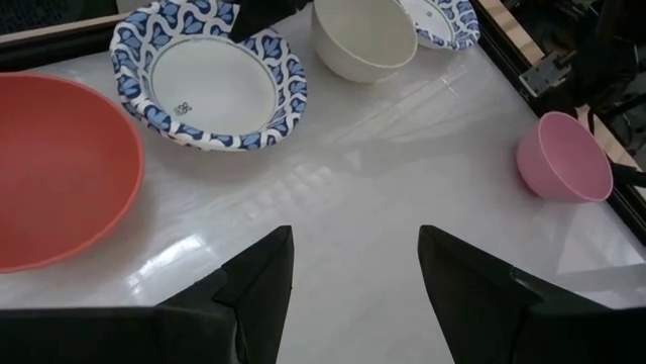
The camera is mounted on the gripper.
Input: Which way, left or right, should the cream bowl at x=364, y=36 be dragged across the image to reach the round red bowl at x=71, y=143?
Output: left
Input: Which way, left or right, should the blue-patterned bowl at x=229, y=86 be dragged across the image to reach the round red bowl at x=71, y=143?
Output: left
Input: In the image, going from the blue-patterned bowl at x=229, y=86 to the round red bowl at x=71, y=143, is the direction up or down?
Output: down
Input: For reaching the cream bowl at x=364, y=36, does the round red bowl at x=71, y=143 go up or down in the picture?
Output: up
